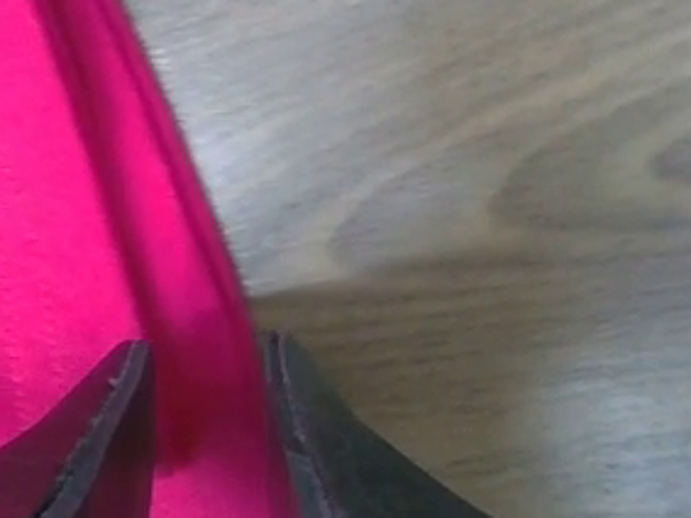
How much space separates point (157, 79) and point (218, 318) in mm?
40

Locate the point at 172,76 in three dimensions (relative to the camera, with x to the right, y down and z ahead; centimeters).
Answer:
(-2.8, -2.9, 15.4)

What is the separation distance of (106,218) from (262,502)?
0.173ft

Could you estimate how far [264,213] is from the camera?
0.509 feet

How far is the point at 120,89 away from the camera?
150 millimetres

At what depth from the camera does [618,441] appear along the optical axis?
6.01 inches

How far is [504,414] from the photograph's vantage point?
0.508ft

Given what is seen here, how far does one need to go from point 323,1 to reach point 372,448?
0.077 metres

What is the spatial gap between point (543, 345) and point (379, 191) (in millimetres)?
34

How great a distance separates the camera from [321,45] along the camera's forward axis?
0.490 ft

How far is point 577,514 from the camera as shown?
0.511ft

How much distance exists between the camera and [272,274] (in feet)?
0.514

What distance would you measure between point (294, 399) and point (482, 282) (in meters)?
0.047

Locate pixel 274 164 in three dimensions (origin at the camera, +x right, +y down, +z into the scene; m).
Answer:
(-0.012, -0.015, 0.154)

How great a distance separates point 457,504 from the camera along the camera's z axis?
0.282 ft

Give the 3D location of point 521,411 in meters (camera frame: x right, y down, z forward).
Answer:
(0.027, 0.024, 0.154)

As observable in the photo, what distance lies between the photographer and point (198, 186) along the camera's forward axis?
155 mm
